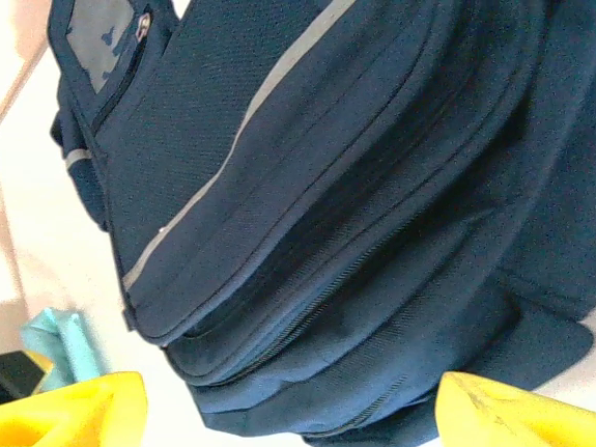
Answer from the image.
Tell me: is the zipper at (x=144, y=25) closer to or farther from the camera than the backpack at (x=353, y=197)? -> farther
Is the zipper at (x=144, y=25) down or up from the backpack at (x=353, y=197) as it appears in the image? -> up
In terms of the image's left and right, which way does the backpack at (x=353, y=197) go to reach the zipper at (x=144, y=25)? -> left
